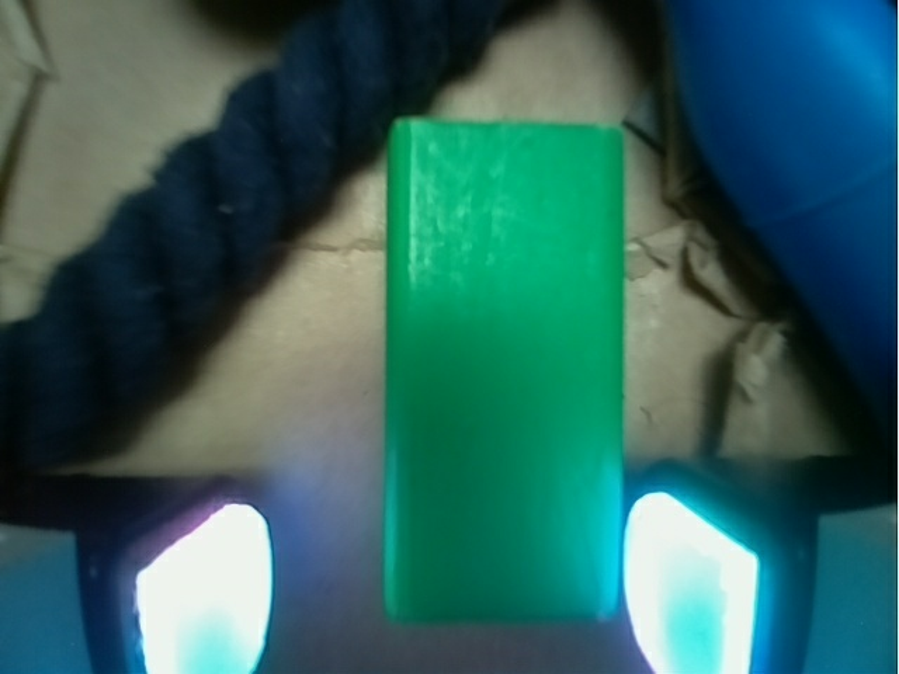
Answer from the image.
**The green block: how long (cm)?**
6.0 cm

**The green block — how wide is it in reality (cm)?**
2.9 cm

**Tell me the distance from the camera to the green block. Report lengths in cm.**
5.5 cm

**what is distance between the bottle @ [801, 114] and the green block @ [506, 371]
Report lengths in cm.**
4.4 cm

